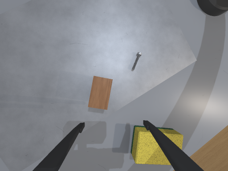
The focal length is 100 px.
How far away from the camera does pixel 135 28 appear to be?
20.3 cm

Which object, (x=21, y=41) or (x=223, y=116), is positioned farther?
(x=223, y=116)

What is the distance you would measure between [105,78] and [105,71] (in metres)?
0.050

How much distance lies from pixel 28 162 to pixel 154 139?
237 mm

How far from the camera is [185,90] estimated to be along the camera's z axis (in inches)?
8.60

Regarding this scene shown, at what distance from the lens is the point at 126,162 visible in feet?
0.666

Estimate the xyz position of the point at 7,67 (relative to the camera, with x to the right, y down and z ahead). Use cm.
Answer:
(-19.3, -3.2, 17.5)

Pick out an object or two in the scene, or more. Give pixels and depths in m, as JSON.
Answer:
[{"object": "sponge", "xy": [149, 146], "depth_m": 0.177}, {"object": "bolt", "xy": [137, 59], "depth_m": 0.196}, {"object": "block", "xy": [100, 92], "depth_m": 0.149}]

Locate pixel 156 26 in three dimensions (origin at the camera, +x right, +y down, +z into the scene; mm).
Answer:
(93, -127, 208)

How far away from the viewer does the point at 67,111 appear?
0.614ft

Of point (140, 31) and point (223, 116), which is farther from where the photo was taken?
point (223, 116)

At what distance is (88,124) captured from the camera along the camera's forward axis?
0.192m

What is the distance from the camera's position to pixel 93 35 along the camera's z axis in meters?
0.193

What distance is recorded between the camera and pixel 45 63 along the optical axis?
182mm

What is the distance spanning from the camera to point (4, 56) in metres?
0.174

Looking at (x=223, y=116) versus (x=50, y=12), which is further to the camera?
(x=223, y=116)

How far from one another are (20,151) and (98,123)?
149 millimetres

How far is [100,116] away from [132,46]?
0.522 feet
